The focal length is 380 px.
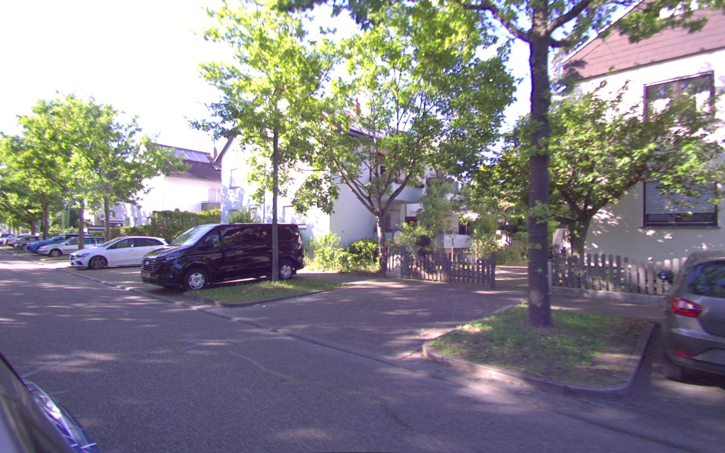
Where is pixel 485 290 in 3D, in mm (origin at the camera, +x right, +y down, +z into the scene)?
(3483, 1703, 10165)

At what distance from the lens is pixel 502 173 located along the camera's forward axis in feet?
39.9

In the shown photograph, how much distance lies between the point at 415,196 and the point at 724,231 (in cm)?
1439

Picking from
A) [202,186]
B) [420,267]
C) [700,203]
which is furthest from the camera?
[202,186]

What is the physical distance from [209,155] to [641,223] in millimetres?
41361

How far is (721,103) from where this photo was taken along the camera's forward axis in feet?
24.5

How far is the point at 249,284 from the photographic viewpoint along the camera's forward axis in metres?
12.4

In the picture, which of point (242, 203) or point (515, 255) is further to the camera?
point (242, 203)

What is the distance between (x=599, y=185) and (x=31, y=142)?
96.5ft

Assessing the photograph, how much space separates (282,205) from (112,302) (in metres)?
13.3

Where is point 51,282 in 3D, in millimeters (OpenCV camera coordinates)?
(-10317, 1886, 12729)

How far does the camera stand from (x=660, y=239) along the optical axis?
10.5m

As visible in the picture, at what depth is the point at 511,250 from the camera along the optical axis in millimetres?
20249

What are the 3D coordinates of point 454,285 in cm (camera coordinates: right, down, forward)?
(283, 170, 1100)

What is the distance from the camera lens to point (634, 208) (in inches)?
429

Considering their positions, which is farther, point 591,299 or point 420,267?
point 420,267

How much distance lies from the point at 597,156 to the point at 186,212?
34.7m

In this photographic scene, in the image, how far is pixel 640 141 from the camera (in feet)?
30.9

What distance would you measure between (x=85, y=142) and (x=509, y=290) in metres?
19.9

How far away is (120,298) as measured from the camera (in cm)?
959

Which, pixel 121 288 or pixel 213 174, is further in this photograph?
pixel 213 174

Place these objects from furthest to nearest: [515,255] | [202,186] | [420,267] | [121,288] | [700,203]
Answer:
[202,186], [515,255], [420,267], [121,288], [700,203]

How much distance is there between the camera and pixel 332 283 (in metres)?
11.6
